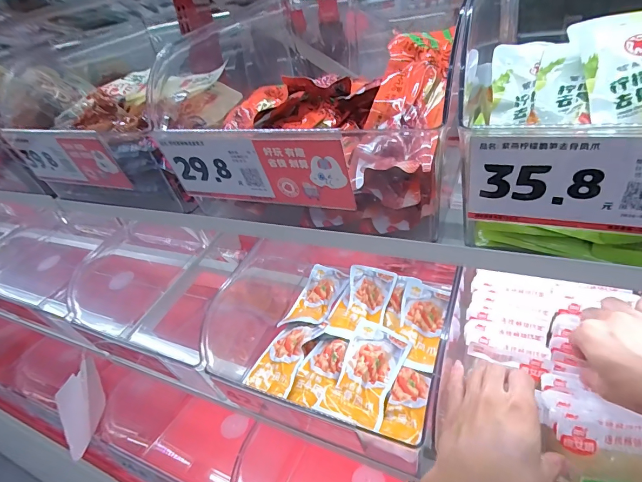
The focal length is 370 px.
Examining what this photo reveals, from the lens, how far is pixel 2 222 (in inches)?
49.78

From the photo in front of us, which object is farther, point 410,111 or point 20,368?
point 20,368

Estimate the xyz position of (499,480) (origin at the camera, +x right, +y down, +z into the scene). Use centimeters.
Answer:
(11.6, 15.5, 23.9)

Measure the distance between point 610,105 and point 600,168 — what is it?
0.066 m

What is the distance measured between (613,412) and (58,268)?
1073 mm

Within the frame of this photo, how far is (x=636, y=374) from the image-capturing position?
0.254 meters

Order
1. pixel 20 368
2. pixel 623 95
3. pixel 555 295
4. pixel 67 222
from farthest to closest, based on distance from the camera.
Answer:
pixel 67 222
pixel 20 368
pixel 555 295
pixel 623 95

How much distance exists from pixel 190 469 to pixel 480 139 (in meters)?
0.845

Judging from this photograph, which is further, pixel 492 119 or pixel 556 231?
pixel 492 119

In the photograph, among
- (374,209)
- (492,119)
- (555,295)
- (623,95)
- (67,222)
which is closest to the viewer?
(623,95)

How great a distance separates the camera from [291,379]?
0.442 m

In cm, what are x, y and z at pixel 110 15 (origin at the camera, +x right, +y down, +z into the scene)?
(-57.6, -61.8, 100.7)

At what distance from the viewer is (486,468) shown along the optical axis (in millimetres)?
242

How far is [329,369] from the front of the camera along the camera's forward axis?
44.9 cm

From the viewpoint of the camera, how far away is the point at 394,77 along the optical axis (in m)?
0.303

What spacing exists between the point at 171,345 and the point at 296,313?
0.249m

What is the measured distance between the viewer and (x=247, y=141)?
10.59 inches

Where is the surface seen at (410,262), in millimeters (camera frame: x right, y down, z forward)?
(242, 59, 988)

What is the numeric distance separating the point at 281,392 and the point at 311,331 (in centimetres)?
8.8

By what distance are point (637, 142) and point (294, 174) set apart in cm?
19.7

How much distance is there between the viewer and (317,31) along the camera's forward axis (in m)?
0.677

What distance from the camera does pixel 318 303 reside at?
0.544 metres
